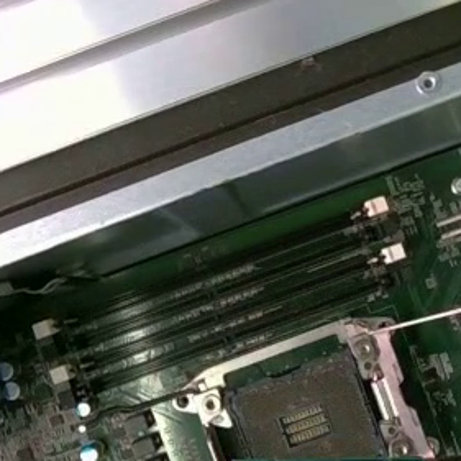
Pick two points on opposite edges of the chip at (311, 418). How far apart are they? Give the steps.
Real span ≈ 5.6 cm
Edge pixels: (243, 440), (367, 401)
Span in the image = sqrt((367 - 243)^2 + (440 - 401)^2) = 130 px
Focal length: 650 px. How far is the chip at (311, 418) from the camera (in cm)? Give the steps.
Distance from the camera = focal length * real span / span in the image = 650 * 5.6 / 130 = 28.0 cm
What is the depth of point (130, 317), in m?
0.284
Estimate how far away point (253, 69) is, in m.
0.300
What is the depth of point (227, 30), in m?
0.300
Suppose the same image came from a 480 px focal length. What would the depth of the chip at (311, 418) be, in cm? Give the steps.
Distance from the camera = focal length * real span / span in the image = 480 * 5.6 / 130 = 20.7 cm
